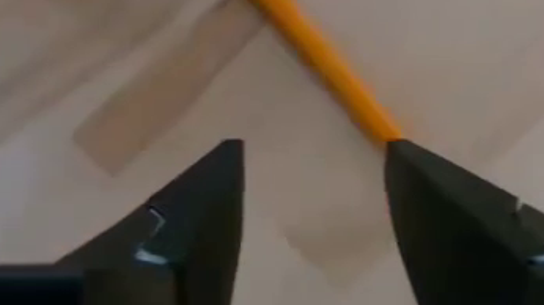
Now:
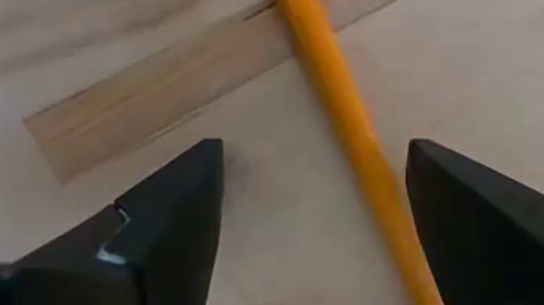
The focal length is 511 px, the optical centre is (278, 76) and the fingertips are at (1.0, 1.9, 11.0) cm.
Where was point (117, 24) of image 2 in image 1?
[121, 43]
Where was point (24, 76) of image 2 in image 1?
[61, 103]
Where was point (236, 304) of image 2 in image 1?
[266, 228]
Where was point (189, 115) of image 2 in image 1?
[198, 99]
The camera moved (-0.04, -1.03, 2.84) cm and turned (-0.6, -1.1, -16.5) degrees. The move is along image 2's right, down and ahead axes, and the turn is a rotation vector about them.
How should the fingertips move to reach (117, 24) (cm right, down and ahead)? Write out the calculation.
Match in image 1: (121, 43)
Lens distortion: small
With the camera's turn undone = (121, 43) rotated by (0.6, 1.1, 16.5) degrees = (148, -4)
Disparity in x = 148 - 117 = 31 px
Pixels from centre = 148 - 278 = -130 px
Depth = (focal length · move right - pixels from centre · move ahead) / disparity = (511 · (-0.04) - (-130) · 2.84) / 31 = (-20.44 - (-369.2)) / 31 = 348.76 / 31 = 11.3 cm
Right of the camera = (x - centre x) · depth / focal length = (117 - 278) · 11.3 / 511 = -3.6 cm
Down from the camera = (y - centre y) · depth / focal length = (24 - 76) · 11.3 / 511 = -1.1 cm
Offset = (right, down, depth) - fingertips = (-3.6, -1.1, 11.3) - (1.0, 1.9, 11.0) = (-4.6, -3.0, 0.3) cm
Between the fingers? no
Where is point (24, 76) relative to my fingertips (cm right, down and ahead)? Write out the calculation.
Match in image 1: (61, 103)
Lens distortion: small
With the camera's turn undone = (61, 103) rotated by (0.6, 1.1, 16.5) degrees = (74, 37)
Disparity in x = 74 - 24 = 50 px
Pixels from centre = 74 - 278 = -204 px
Depth = (focal length · move right - pixels from centre · move ahead) / disparity = (511 · (-0.04) - (-204) · 2.84) / 50 = (-20.44 - (-579.36)) / 50 = 558.92 / 50 = 11.2 cm
Right of the camera = (x - centre x) · depth / focal length = (24 - 278) · 11.2 / 511 = -5.6 cm
Down from the camera = (y - centre y) · depth / focal length = (76 - 76) · 11.2 / 511 = 0.0 cm
Offset = (right, down, depth) - fingertips = (-5.6, 0.0, 11.2) - (1.0, 1.9, 11.0) = (-6.6, -1.9, 0.2) cm
Between the fingers? no
